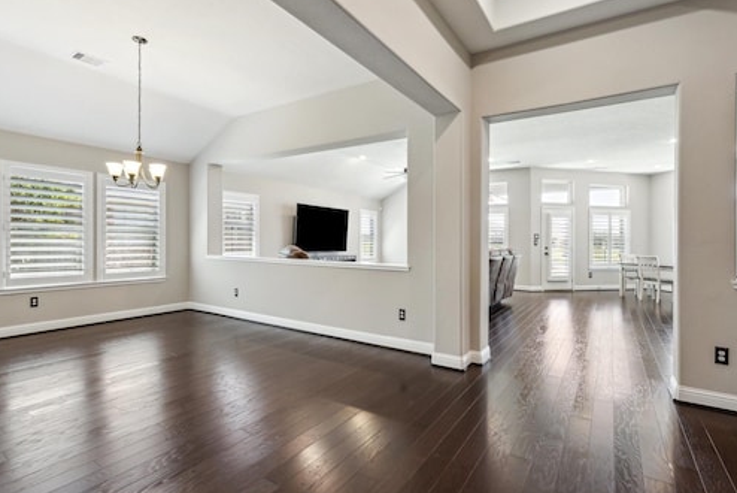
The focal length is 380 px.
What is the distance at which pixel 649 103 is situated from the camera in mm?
4571

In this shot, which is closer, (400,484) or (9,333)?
(400,484)

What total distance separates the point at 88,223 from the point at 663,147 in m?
9.13

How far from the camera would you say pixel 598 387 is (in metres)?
3.09

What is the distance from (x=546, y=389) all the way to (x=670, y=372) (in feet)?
4.10

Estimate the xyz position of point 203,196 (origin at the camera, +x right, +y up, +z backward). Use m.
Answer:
(-2.57, 0.79, -5.85)

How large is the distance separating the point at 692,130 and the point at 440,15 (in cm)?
202

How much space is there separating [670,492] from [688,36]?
9.60 ft

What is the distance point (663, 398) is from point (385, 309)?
2.41 m

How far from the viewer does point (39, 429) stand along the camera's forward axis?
2.40 meters

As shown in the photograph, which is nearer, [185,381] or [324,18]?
[324,18]

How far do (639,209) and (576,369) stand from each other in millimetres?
7543

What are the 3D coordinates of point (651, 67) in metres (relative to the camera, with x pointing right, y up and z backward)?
(2.13, 1.35, -2.77)

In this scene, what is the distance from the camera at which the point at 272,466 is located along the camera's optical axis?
2038 mm

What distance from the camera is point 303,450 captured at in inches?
86.2

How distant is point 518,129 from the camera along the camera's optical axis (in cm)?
559

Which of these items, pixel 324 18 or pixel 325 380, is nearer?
pixel 324 18

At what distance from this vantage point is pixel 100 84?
13.5 ft

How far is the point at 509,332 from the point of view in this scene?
4.85m

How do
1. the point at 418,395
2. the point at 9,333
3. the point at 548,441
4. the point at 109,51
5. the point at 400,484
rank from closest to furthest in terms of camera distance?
the point at 400,484
the point at 548,441
the point at 418,395
the point at 109,51
the point at 9,333

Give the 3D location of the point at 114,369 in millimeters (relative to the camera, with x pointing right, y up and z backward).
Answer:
(-2283, -1094, -3444)

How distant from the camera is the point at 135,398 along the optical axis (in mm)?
2854

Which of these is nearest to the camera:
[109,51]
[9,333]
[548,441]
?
[548,441]
